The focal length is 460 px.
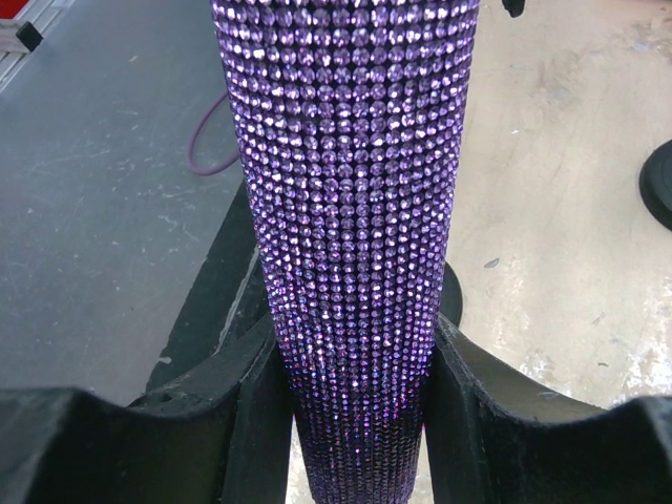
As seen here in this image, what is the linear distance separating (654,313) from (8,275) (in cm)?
58.2

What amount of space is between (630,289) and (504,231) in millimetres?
107

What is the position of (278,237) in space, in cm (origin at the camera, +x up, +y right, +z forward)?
(0.2, -1.0, 7.8)

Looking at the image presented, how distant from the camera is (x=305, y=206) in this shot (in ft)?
0.23

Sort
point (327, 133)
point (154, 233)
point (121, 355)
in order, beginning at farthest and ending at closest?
point (154, 233)
point (121, 355)
point (327, 133)

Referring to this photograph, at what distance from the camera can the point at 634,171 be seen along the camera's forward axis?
0.39 m

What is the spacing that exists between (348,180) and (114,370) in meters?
0.39

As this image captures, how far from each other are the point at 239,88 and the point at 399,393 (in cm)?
6.2

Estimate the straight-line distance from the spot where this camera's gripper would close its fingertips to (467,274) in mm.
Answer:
252

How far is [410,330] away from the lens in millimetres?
87

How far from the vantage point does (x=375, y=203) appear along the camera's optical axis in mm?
70

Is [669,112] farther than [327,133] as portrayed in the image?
Yes

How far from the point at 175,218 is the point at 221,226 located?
0.05 m

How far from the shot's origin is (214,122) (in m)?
0.52

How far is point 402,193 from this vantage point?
70mm

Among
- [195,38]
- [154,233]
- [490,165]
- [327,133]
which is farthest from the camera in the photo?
[195,38]

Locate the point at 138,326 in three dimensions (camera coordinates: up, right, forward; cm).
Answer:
(-6.5, -17.3, 40.9)

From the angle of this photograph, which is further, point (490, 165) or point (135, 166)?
point (135, 166)

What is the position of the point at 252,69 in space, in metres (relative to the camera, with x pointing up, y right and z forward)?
(0.025, -0.011, 0.063)

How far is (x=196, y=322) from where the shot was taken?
399 millimetres

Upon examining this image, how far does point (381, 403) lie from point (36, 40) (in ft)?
2.55

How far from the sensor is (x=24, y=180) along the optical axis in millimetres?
528

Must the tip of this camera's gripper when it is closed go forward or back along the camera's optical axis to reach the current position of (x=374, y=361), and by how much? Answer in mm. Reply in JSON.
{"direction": "back", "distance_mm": 60}

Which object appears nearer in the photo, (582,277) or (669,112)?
(582,277)

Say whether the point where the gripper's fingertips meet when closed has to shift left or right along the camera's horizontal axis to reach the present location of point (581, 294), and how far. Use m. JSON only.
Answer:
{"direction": "right", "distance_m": 0.187}

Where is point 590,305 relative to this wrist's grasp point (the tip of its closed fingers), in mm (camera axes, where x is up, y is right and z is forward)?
(-13, 192, 195)

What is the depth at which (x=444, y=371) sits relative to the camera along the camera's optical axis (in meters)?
0.09
